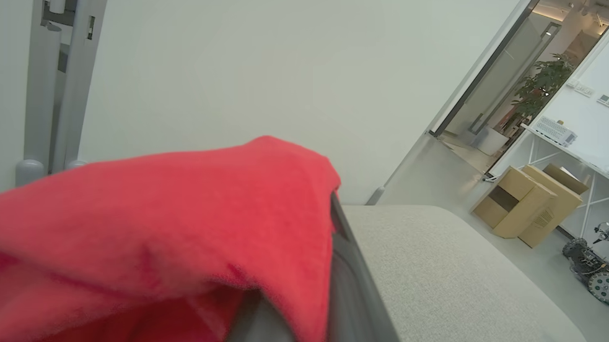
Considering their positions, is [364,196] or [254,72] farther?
[364,196]

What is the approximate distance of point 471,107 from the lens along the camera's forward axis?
4.486m

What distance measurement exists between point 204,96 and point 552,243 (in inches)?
128.82

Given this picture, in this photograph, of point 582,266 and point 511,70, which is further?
point 511,70

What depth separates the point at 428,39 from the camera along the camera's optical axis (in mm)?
804

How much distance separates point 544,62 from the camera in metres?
3.845

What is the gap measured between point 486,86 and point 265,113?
4.655m

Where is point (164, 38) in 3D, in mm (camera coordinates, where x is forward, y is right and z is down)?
(503, -235, -223)

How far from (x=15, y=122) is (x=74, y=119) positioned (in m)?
0.081

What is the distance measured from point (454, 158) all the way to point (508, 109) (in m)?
1.260

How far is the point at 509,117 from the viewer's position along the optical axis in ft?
13.575

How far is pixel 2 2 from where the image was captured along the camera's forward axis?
0.374 meters

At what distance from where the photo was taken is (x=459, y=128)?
15.056 ft

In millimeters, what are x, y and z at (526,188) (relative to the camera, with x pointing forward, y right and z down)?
(2027, 1483, 120)

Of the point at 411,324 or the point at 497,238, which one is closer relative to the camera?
the point at 411,324

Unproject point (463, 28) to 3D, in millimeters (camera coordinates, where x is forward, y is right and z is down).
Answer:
(843, 442, -400)

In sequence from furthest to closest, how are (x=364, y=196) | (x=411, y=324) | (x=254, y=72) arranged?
(x=364, y=196) → (x=254, y=72) → (x=411, y=324)

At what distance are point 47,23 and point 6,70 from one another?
0.094 m

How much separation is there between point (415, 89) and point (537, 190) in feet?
5.510

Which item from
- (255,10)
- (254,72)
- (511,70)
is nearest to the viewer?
(255,10)

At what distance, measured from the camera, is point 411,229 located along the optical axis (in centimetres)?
67.4

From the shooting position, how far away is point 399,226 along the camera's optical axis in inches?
25.89

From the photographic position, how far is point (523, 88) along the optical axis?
13.228ft
